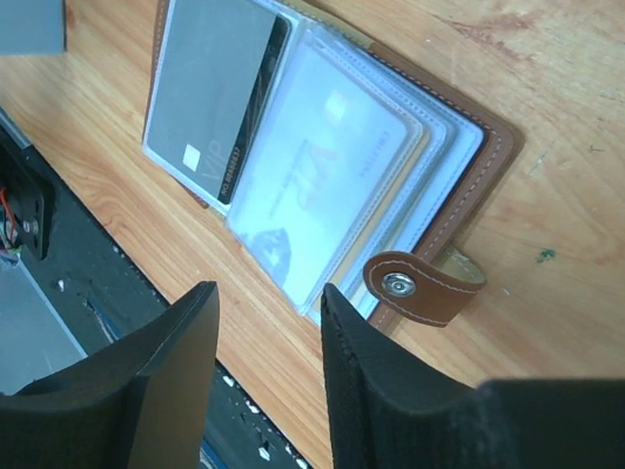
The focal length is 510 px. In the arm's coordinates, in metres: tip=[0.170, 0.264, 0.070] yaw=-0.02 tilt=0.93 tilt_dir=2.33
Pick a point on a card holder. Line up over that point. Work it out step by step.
Card holder: pixel (398, 267)
Where the gripper would land: (352, 259)
Offset right in the picture ≈ 0.032 m
Offset up in the picture ≈ 0.011 m
Picture right, in the arm's axes = (cos(yaw), sin(yaw)) = (cos(-0.02), sin(-0.02)) = (1.000, -0.020)
Picture up, in the arm's axes = (-sin(yaw), cos(yaw)) = (0.020, 1.000)
Move = offset right * picture right + offset up * picture up = 0.032 * (1.000, -0.020) + 0.011 * (0.020, 1.000) = (0.032, 0.010) m
Goal = tip + move = (0.170, 0.264) + (0.032, 0.010) = (0.202, 0.274) m
Length of the move = sqrt(0.032^2 + 0.010^2) = 0.034 m
Lined up before moving (within 0.02 m)? 0.034 >= 0.02, so no
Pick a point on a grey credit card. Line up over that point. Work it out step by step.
Grey credit card: pixel (226, 38)
Where the gripper would land: (352, 259)
Offset right in the picture ≈ -0.061 m
Offset up in the picture ≈ 0.079 m
Picture right, in the arm's axes = (cos(yaw), sin(yaw)) = (cos(-0.02), sin(-0.02)) = (1.000, -0.020)
Picture up, in the arm's axes = (-sin(yaw), cos(yaw)) = (0.020, 1.000)
Move = offset right * picture right + offset up * picture up = -0.061 * (1.000, -0.020) + 0.079 * (0.020, 1.000) = (-0.059, 0.080) m
Goal = tip + move = (0.170, 0.264) + (-0.059, 0.080) = (0.111, 0.344) m
Length of the move = sqrt((-0.059)^2 + 0.080^2) = 0.099 m
Lined up before moving (within 0.02 m)? 0.099 >= 0.02, so no
